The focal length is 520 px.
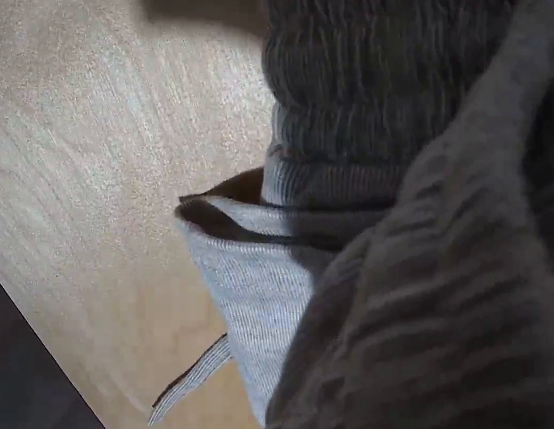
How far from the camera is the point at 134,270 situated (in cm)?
22.3

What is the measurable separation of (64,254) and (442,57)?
184mm

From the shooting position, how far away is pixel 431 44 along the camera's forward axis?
0.120 meters

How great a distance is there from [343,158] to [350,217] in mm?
16

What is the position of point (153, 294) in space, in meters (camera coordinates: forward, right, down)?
(0.227, -0.055, 0.034)

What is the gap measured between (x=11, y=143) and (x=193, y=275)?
0.295 ft

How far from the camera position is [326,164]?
0.142m

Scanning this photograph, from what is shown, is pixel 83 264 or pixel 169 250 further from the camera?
pixel 83 264

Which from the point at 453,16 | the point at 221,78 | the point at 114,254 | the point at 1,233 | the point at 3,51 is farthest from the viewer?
the point at 1,233

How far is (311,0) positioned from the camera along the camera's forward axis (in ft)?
0.415

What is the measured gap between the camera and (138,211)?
8.00 inches

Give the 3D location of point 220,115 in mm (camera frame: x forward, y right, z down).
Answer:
(168, -18, -32)

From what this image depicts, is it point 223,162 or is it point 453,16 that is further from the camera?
point 223,162

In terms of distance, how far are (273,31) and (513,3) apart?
0.056 m

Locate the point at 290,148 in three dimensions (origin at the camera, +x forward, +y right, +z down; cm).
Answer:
(14.6, 0.4, -1.9)

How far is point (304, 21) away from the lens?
129 mm

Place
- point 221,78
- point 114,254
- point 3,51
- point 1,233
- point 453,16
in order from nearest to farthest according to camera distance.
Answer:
point 453,16, point 221,78, point 3,51, point 114,254, point 1,233

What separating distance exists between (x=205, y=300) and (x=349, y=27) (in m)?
0.130

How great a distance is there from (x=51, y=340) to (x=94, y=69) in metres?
0.172

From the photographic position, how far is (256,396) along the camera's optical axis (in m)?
0.217

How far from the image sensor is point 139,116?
17.9 cm

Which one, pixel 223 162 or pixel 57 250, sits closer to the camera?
pixel 223 162

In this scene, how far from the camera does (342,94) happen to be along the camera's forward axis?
0.133 metres
